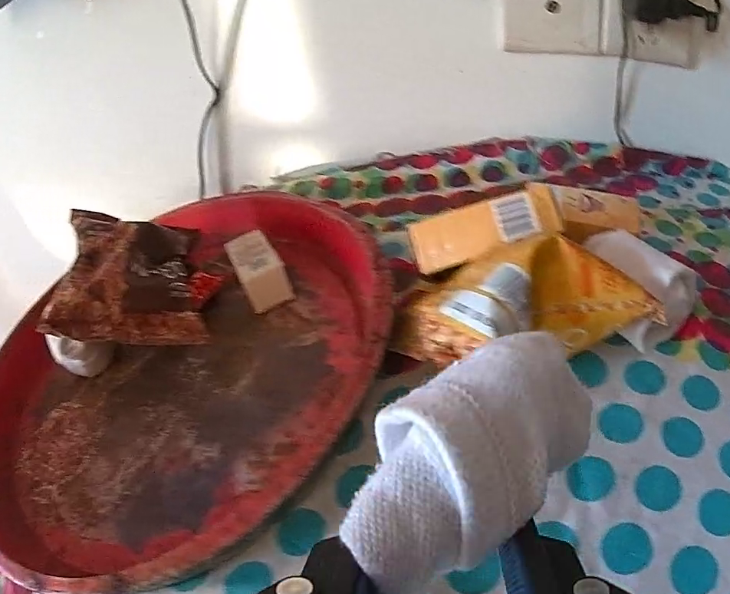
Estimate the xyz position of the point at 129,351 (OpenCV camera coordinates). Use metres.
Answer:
(-0.175, 0.033, 0.316)

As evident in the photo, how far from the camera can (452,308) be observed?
21.0 cm

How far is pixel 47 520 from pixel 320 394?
19.3 centimetres

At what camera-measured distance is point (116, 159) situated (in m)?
0.447

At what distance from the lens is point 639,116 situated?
1.181 ft

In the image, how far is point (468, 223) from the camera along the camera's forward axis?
0.258 meters

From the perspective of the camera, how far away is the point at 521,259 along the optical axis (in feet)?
0.657

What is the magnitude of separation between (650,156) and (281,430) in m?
0.403

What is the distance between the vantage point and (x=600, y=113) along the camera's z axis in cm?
36.7

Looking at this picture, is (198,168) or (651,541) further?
(198,168)

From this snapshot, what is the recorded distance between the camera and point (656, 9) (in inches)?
9.96

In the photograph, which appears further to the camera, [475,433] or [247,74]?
[247,74]

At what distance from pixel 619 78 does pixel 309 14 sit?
269 mm

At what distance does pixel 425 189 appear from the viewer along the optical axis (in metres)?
0.405

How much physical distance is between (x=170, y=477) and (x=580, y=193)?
0.324 meters

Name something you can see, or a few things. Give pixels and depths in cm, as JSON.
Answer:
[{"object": "dotted cloth", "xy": [680, 458], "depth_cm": 17.7}, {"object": "red tray", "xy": [327, 228], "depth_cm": 33.1}, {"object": "wall socket", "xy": [596, 9], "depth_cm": 30.1}, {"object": "yellow boxes", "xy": [488, 228], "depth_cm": 25.5}]

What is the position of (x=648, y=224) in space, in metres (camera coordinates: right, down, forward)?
(0.218, -0.065, 0.321)

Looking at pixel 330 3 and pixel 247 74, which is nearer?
pixel 330 3
